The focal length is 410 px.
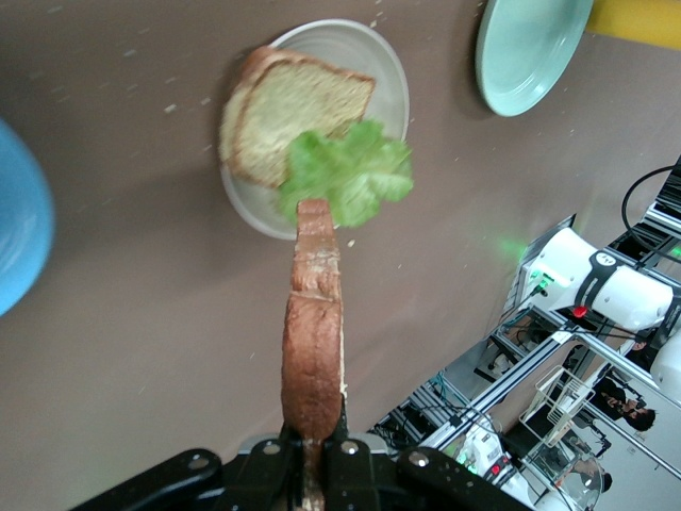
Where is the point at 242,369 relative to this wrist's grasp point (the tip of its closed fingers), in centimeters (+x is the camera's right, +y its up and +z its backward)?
(-11.7, -7.5, -35.0)

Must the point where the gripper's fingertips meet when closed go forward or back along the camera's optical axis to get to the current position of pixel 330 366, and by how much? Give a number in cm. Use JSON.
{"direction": "back", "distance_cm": 4.2}

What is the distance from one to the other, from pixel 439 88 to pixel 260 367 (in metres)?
0.404

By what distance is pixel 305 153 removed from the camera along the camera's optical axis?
1.153 feet

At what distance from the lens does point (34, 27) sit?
238 millimetres

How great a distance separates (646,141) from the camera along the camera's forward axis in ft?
3.225

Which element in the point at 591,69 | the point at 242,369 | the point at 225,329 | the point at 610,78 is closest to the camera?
the point at 225,329

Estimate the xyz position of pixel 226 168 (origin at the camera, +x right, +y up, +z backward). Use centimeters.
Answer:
(-9.4, 7.3, -33.0)

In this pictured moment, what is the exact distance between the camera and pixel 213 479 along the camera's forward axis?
0.107 metres

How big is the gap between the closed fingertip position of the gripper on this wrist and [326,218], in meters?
0.079

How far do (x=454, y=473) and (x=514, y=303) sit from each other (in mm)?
1001

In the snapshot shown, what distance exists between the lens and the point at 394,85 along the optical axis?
400 mm

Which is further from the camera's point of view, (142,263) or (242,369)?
(242,369)

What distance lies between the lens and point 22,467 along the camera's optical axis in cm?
39.2

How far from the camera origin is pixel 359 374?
71.4 centimetres

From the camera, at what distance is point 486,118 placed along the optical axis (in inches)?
21.61

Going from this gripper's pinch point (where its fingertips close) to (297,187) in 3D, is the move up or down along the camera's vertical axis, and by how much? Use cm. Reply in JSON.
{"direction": "up", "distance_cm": 12.6}

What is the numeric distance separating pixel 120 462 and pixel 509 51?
66.4 centimetres

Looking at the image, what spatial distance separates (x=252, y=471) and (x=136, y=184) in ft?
0.913

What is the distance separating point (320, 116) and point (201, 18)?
11.3 cm

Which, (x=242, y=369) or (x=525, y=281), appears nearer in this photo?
(x=242, y=369)

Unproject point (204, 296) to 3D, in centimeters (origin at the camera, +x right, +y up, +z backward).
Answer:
(-14.1, -3.7, -41.8)

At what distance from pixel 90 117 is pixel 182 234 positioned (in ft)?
0.392

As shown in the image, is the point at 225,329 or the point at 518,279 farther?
the point at 518,279

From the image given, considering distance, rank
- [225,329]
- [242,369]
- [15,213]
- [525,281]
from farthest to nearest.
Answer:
1. [525,281]
2. [242,369]
3. [225,329]
4. [15,213]

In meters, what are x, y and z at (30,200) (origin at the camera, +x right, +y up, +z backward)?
(-0.203, 0.038, -0.264)

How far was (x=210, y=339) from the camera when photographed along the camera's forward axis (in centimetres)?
45.4
